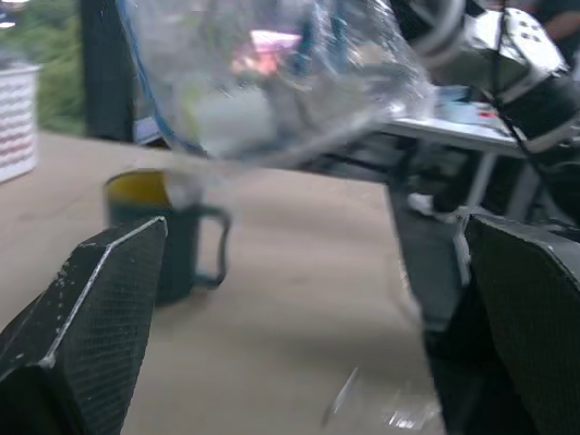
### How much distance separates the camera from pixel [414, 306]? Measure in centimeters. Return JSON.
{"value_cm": 38.8}

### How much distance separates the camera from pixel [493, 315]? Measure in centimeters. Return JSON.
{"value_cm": 8.8}

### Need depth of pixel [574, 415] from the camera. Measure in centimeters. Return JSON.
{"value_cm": 6.7}

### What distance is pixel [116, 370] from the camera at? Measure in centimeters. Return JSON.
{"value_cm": 7.1}

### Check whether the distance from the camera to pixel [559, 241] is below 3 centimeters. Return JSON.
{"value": false}

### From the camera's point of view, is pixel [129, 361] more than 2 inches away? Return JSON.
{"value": true}

